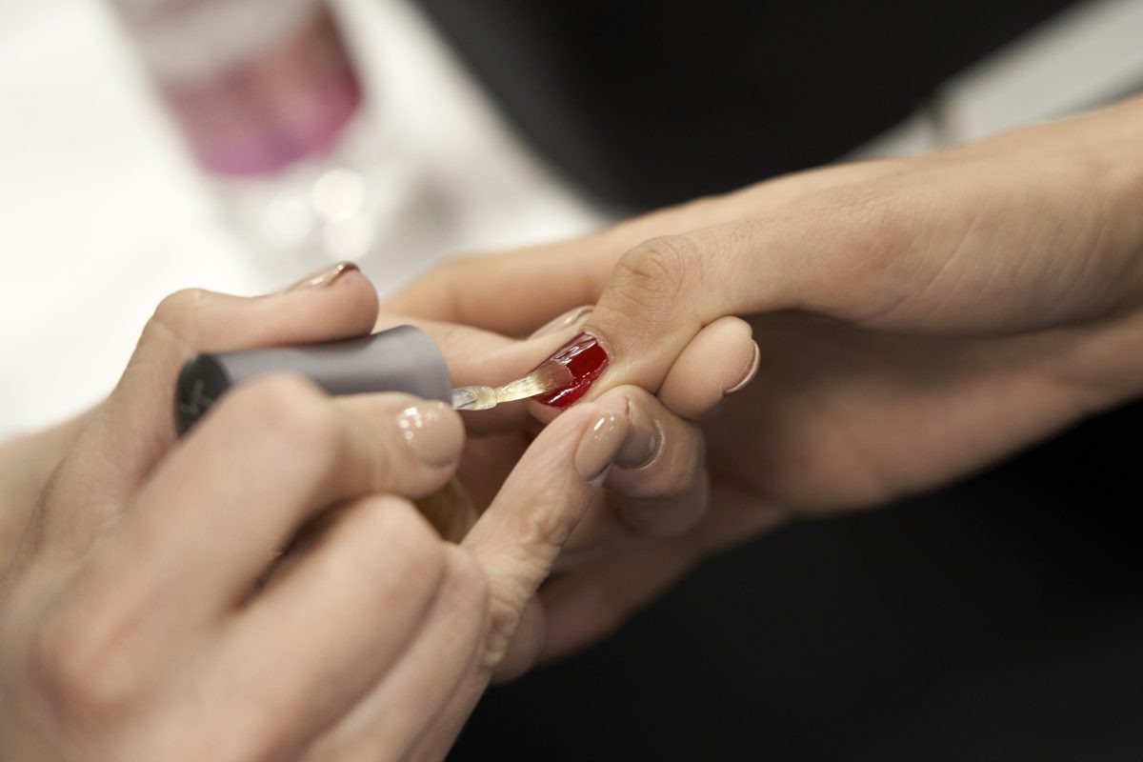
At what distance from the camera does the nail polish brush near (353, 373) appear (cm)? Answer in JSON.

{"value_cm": 27}

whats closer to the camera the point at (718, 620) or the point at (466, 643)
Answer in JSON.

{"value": "point at (466, 643)"}

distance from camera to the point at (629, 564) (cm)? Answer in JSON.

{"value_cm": 40}

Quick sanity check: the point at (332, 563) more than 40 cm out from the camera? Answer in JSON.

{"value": false}

